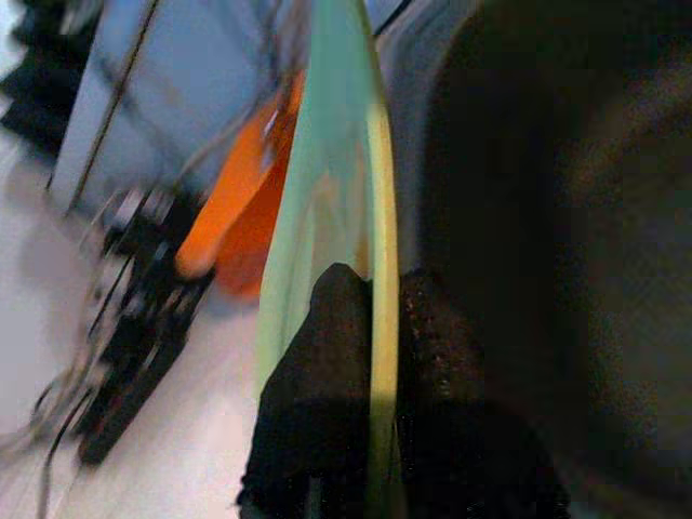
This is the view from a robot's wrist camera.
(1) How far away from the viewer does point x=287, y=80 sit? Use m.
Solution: 0.480 m.
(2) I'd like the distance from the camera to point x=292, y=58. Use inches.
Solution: 18.2 in.
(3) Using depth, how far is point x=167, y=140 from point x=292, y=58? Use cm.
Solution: 24.1 cm.
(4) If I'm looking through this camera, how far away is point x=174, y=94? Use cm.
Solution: 53.1 cm.
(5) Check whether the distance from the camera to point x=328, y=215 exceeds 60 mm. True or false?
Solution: True.
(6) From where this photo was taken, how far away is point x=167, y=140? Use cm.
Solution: 60.0 cm.
